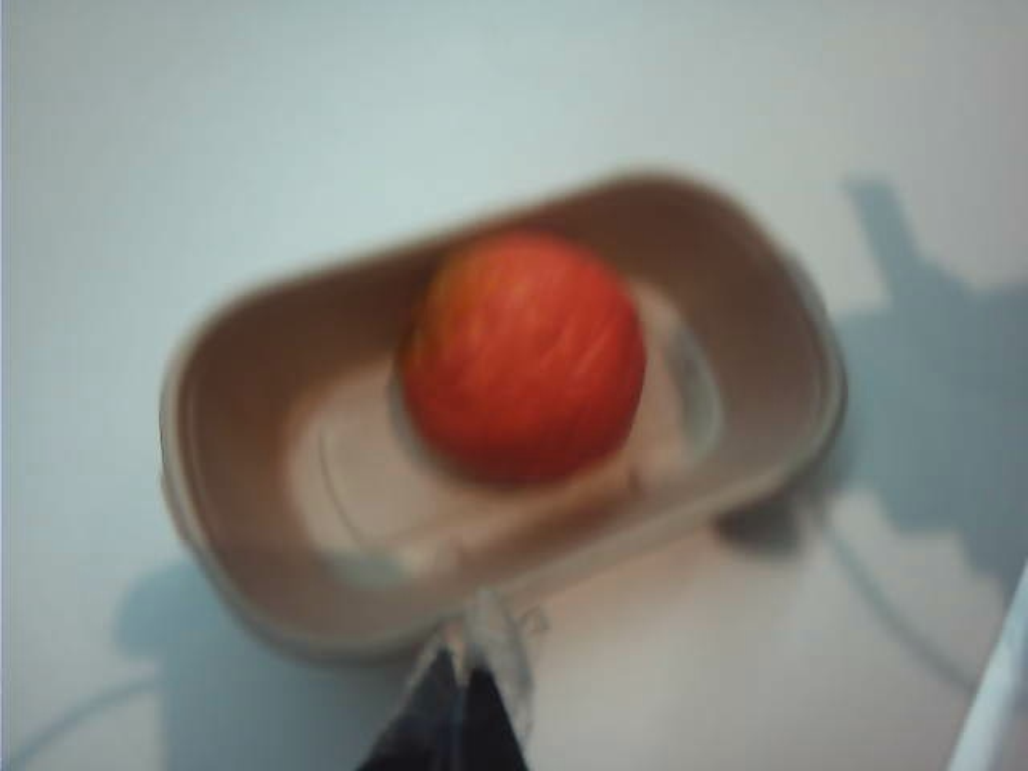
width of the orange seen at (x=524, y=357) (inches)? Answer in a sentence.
A grasp on the orange seen at (x=524, y=357) requires a jaw opening of about 2.6 inches.
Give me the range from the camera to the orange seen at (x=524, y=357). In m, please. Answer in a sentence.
The depth of the orange seen at (x=524, y=357) is 0.183 meters.
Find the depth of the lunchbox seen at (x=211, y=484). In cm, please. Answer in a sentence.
In this image, the depth of the lunchbox seen at (x=211, y=484) is roughly 19.7 centimeters.
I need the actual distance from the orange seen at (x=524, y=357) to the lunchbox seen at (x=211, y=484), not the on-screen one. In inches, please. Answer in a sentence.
The distance of the orange seen at (x=524, y=357) from the lunchbox seen at (x=211, y=484) is about 3.6 inches.
